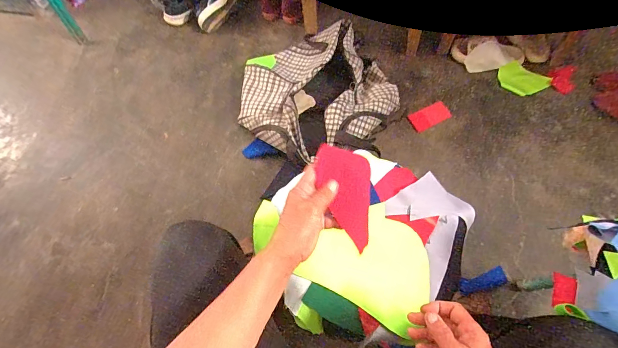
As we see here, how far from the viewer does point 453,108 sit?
43.15 inches

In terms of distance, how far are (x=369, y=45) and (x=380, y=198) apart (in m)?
0.743

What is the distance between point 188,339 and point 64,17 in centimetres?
151.8

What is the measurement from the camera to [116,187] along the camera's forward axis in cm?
103.3

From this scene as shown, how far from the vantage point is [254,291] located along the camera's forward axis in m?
0.375

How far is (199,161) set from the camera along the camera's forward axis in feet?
3.486

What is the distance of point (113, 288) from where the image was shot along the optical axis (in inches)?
35.56

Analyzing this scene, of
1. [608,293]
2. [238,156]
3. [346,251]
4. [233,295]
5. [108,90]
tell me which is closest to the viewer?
[233,295]

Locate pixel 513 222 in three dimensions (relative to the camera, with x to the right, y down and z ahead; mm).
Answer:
(558, 132, 918)

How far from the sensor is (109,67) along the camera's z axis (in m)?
1.282

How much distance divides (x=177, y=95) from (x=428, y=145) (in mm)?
872

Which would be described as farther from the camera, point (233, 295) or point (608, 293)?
point (608, 293)

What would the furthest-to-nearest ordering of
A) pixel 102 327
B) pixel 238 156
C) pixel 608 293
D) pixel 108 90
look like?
pixel 108 90
pixel 238 156
pixel 102 327
pixel 608 293

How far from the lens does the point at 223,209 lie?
38.37 inches

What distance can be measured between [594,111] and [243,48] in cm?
121.9

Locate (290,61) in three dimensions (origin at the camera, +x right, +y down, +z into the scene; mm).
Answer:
(-63, -385, 1146)

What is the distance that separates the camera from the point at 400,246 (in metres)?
0.577

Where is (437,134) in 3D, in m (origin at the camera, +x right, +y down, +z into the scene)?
(0.405, -0.125, 1.062)

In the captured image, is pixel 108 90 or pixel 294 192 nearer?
pixel 294 192

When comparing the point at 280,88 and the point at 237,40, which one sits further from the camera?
the point at 237,40

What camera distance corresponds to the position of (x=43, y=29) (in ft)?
4.433

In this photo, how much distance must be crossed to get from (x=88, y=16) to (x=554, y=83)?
1807mm

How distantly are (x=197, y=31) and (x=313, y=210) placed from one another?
1.162 m
